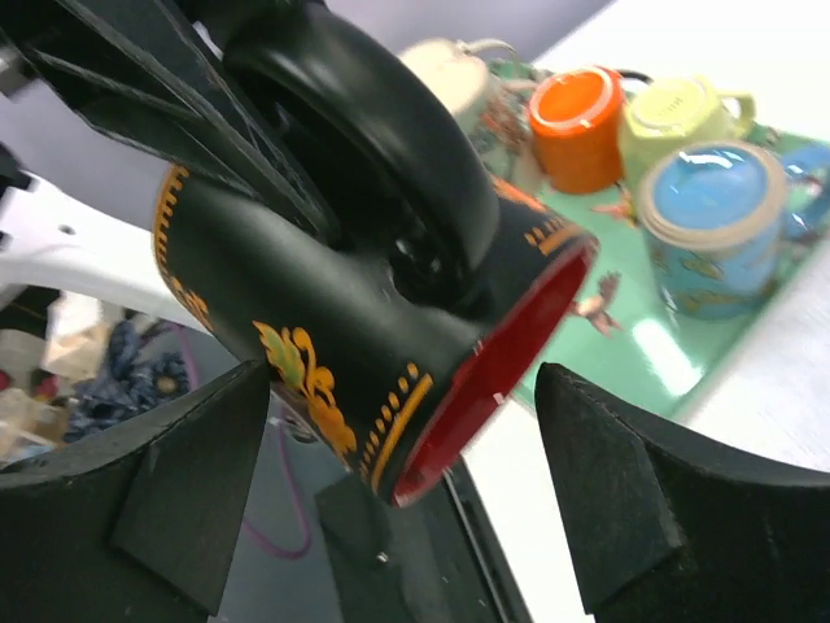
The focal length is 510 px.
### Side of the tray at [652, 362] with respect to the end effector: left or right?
right

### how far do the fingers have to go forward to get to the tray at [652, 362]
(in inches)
5.6in

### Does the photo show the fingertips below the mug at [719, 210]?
yes

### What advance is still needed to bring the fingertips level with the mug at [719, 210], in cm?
16.0cm

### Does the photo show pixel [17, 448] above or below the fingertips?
below

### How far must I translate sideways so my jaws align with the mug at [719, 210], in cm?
right: 18.8cm

